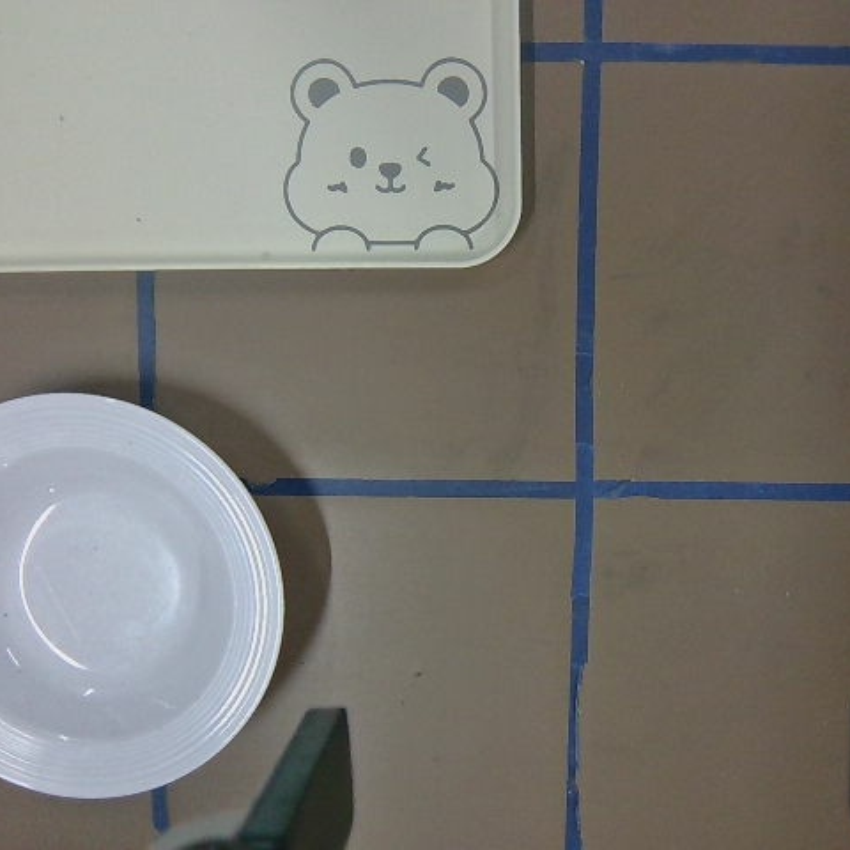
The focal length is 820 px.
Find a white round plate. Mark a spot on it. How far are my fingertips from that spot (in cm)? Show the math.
Where the fingertips would meet: at (595, 721), depth ≈ 16.0 cm
White round plate: at (124, 588), depth ≈ 46.7 cm
Forward = object depth - fingertip depth = 46.7 - 16.0 = 30.7 cm
Right of the fingertips ≈ -24.5 cm
Down from the fingertips ≈ 3.5 cm
Straight-line distance = sqrt(forward^2 + right^2 + down^2) = sqrt(30.7^2 + (-24.5)^2 + 3.5^2) = 39.4 cm
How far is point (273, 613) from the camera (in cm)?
44.8
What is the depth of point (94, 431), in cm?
43.4
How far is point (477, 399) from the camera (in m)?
0.46
